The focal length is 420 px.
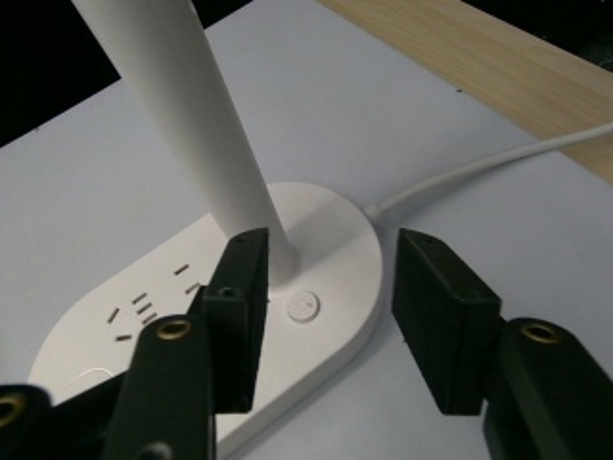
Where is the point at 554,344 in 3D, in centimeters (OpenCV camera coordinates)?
(3.8, 1.8, 6.5)

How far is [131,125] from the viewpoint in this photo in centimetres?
31.6

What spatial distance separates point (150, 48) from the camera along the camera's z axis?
3.57 inches

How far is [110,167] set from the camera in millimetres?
296

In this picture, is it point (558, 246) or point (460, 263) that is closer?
point (460, 263)

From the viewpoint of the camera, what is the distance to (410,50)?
1.113ft

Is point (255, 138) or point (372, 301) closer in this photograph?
point (372, 301)

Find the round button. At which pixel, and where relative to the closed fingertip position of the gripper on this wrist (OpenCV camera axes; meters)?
(301, 307), offset (-0.007, 0.027, 0.070)

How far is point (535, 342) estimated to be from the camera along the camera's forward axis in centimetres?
6.6

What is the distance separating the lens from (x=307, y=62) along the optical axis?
1.047 ft

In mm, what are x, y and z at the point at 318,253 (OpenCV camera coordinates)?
(6, 11, 197)

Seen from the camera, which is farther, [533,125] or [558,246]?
[533,125]

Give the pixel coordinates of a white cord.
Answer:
(518, 152)

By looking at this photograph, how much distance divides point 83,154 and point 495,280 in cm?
29.2

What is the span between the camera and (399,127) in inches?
10.63

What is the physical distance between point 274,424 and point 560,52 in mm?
323

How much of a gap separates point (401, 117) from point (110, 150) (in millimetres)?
211

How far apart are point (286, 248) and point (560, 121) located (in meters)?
0.215

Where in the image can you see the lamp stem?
[202, 123]

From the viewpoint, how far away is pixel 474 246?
219 mm
